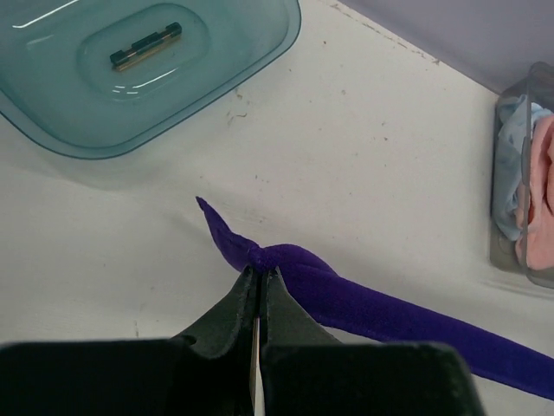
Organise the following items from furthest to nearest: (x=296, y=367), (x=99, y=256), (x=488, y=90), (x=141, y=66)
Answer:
(x=488, y=90) > (x=141, y=66) > (x=99, y=256) > (x=296, y=367)

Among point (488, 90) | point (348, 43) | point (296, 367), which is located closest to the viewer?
point (296, 367)

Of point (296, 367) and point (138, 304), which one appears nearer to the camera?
point (296, 367)

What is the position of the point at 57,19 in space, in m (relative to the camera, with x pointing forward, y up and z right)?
(0.401, 0.230, -0.270)

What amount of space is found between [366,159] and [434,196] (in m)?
0.158

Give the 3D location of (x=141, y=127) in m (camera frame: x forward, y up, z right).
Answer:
(0.428, 0.106, -0.180)

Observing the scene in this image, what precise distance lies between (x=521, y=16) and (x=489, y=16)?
4.8cm

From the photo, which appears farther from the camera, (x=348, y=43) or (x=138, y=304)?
(x=348, y=43)

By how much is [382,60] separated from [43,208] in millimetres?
566

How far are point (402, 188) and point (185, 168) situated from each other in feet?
1.189

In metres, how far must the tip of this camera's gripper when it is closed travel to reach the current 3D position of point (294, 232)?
0.348

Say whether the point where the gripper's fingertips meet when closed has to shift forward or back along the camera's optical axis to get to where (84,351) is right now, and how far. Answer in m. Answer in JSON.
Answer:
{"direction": "back", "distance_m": 0.114}

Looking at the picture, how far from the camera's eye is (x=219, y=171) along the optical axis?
1.518ft

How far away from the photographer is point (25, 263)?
0.366m

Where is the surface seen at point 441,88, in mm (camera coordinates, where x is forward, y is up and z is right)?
(648, 236, 307)

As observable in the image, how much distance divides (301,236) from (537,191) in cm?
51.2

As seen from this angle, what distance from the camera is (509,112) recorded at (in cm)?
66.4

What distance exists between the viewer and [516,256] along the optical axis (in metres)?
0.675

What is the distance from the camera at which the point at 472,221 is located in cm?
64.1

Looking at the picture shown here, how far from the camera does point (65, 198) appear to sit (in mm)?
388

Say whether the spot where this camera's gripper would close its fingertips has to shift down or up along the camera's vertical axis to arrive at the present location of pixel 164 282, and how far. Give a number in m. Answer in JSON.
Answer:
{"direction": "down", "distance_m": 0.064}

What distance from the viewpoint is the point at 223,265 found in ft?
1.477

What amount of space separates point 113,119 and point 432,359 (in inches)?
18.23

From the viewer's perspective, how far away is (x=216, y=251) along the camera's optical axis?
0.449 meters

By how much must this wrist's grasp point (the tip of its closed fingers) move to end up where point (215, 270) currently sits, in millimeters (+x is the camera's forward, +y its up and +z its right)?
(297, -55, -81)

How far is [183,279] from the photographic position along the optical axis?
0.429 metres

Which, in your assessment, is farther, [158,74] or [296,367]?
[158,74]
